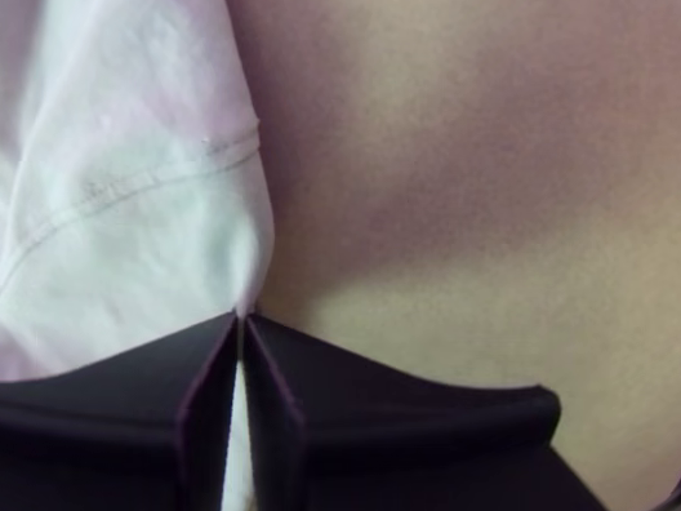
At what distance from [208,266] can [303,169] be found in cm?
3.4

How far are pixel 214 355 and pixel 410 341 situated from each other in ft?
0.212

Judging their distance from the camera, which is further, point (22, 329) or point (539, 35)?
point (22, 329)

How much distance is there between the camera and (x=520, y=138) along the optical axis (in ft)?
0.305

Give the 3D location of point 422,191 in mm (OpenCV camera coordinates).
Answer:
(19, -14, 102)

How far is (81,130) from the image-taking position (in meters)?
0.094

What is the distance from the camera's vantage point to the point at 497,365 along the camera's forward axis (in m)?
0.120

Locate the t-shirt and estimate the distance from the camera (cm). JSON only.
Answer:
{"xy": [141, 236], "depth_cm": 10.6}

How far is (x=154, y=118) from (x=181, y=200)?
21 mm

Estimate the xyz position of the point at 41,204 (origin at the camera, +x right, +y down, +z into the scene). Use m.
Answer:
(-0.084, -0.013, 0.105)

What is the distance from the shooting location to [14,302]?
127 millimetres

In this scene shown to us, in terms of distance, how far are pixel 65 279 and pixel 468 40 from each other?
0.129 metres

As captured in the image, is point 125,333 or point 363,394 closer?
point 363,394

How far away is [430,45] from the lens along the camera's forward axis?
0.087 m

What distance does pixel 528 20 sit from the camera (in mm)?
81

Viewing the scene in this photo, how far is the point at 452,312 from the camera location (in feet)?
0.377

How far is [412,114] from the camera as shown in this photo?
9.4 cm

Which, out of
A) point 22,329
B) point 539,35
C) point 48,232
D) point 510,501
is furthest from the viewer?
point 22,329
